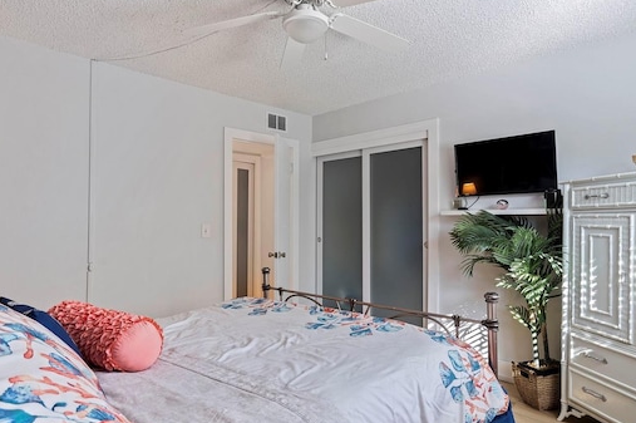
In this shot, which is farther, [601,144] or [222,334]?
[601,144]

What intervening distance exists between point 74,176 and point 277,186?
175cm

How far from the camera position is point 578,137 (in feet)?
9.16

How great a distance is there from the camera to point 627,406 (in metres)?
2.10

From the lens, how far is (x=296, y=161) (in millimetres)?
4413

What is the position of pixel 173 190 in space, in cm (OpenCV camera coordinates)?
(-125, -18, 344)

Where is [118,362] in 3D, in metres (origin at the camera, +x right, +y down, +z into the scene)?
(-0.66, 0.50, 1.29)

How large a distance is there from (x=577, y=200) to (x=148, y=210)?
310cm

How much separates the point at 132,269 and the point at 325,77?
2.22 metres

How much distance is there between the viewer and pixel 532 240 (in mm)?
2686

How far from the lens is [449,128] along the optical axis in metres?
3.48

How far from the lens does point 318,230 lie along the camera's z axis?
180 inches

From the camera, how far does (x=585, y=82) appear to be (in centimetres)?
277

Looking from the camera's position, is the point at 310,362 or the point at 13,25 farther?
the point at 13,25

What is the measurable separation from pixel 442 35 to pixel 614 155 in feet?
4.51

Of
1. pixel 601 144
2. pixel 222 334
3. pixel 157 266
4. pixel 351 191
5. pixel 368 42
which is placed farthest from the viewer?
pixel 351 191

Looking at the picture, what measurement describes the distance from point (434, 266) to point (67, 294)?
9.54ft

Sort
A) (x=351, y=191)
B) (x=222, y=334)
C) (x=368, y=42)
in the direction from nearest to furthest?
(x=222, y=334)
(x=368, y=42)
(x=351, y=191)

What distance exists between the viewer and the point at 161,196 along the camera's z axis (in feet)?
11.0

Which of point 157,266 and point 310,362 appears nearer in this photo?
point 310,362

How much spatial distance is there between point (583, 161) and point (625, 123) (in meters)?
0.32

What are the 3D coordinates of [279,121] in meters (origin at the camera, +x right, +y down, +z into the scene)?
(-0.42, -0.96, 4.28)

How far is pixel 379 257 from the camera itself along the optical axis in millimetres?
4024
